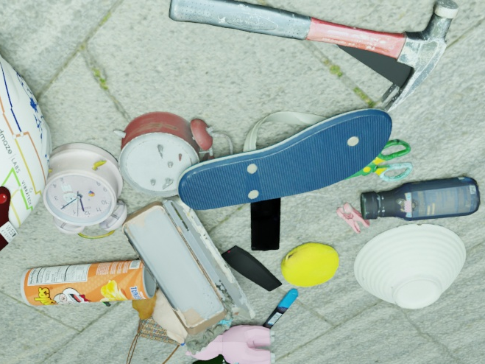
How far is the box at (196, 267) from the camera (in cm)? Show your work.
Edges: (148, 205), (219, 321)
Physical size across the view ≈ 20.2 cm
Size in pixels = √((219 − 148)² + (321 − 205)²) = 136 px
Focal length ≈ 680 px
Depth = focal length × physical size / size in pixels = 680 × 20.2 / 136 = 101.0 cm
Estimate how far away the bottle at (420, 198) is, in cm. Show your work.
Edges: (360, 206), (479, 194)
Physical size across the view ≈ 17.2 cm
Size in pixels = √((479 − 360)² + (206 − 194)²) = 120 px
Depth = focal length × physical size / size in pixels = 680 × 17.2 / 120 = 97.5 cm
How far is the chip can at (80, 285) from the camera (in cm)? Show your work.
Edges: (21, 289), (154, 279)
Physical size across the view ≈ 21.5 cm
Size in pixels = √((154 − 21)² + (289 − 279)²) = 133 px
Depth = focal length × physical size / size in pixels = 680 × 21.5 / 133 = 109.9 cm
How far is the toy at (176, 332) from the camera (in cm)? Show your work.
Edges: (137, 323), (231, 319)
Physical size across the view ≈ 15.6 cm
Size in pixels = √((231 − 137)² + (323 − 319)²) = 94 px
Depth = focal length × physical size / size in pixels = 680 × 15.6 / 94 = 112.9 cm
